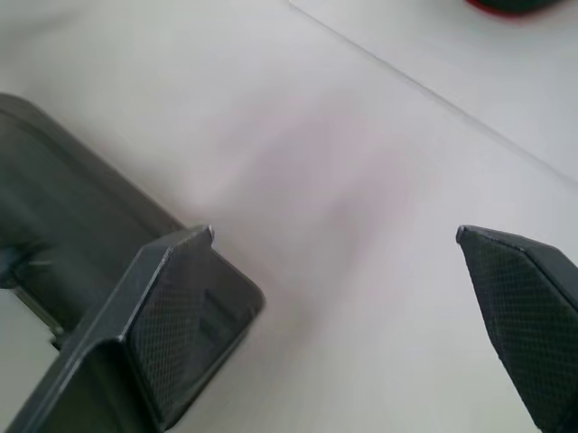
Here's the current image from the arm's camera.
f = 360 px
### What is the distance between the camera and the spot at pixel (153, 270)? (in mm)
67

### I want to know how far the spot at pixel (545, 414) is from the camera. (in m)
0.066

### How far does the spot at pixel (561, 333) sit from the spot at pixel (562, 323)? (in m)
0.002

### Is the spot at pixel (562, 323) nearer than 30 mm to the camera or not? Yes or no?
No

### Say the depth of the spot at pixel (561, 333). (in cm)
6.2

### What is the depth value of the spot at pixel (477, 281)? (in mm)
92

